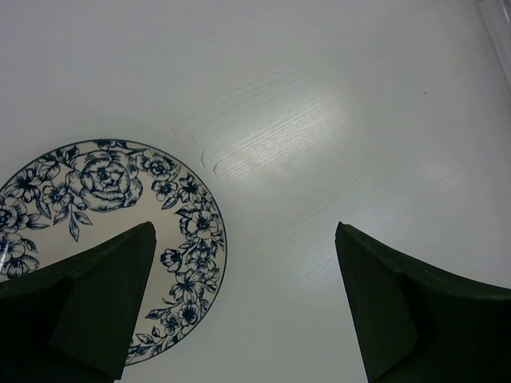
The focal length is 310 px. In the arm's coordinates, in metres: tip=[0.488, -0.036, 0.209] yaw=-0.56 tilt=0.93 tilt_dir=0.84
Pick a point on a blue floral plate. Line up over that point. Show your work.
Blue floral plate: pixel (88, 191)
Spot straight below the gripper: (213, 216)
Offset right in the image ≈ -0.120 m
Offset up in the image ≈ 0.025 m
Image right, in the arm's axes = (cos(yaw), sin(yaw)) = (cos(-0.56), sin(-0.56)) = (0.847, -0.531)
Image up, in the arm's axes = (-sin(yaw), cos(yaw)) = (0.531, 0.847)
Move = offset right × image right + offset up × image up = -0.120 × (0.847, -0.531) + 0.025 × (0.531, 0.847) = (-0.088, 0.085) m
New position = tip + move = (0.488, -0.036) + (-0.088, 0.085) = (0.400, 0.049) m
Length of the move = √((-0.088)² + 0.085²) = 0.122 m
Lined up before moving (within 0.02 m)? 0.122 ≥ 0.02, so no
